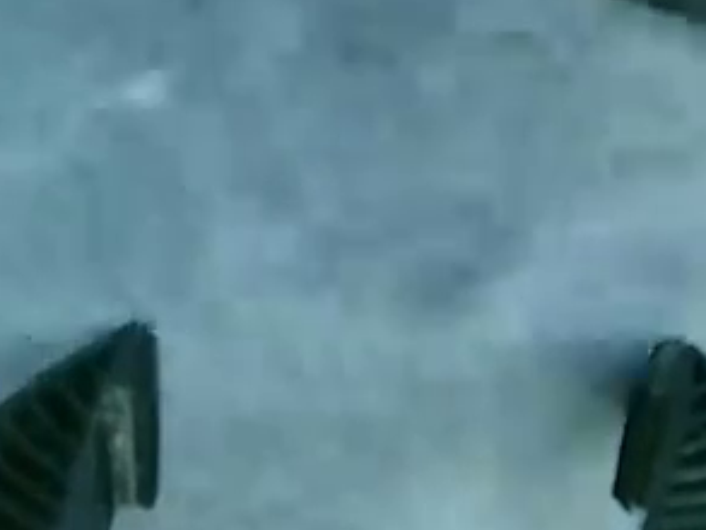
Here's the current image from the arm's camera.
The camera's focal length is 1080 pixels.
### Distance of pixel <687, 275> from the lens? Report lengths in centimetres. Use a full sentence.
The distance from the camera to pixel <687, 275> is 12.3 centimeters.

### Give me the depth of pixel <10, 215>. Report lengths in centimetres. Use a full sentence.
In camera coordinates, pixel <10, 215> has a depth of 11.0 centimeters.

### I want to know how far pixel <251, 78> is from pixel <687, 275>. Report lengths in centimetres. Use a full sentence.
The distance separating pixel <251, 78> and pixel <687, 275> is roughly 5.2 centimeters.

